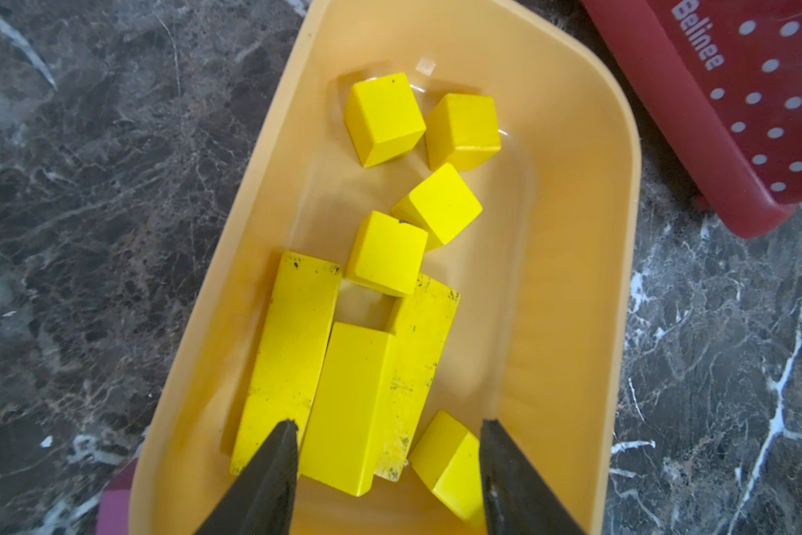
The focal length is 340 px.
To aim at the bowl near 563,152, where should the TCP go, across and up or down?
0.104 m to the right, 0.043 m up
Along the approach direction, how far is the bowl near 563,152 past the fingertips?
Approx. 0.141 m
